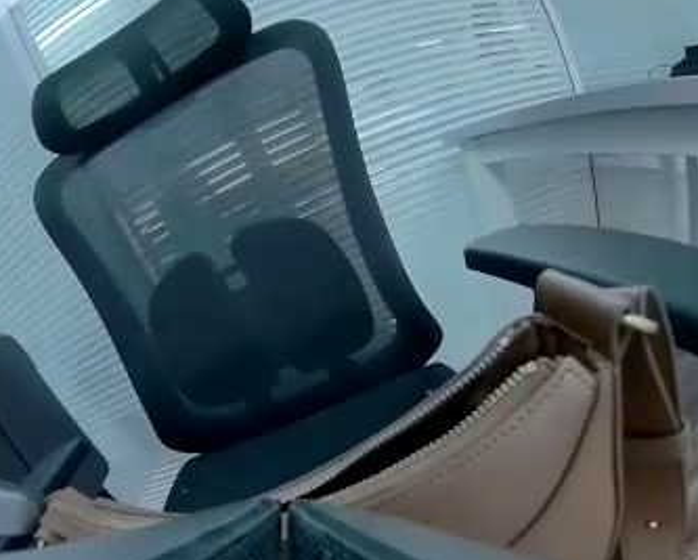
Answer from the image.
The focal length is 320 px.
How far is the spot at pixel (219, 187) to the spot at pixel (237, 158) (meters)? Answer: 0.050 meters
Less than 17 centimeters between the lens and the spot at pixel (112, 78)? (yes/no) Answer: no
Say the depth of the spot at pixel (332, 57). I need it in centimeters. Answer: 42.7 centimeters
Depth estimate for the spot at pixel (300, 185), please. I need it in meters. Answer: 0.433 meters
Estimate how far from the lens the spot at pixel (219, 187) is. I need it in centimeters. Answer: 42.7 centimeters
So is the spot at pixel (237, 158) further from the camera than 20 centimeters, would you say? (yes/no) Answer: yes
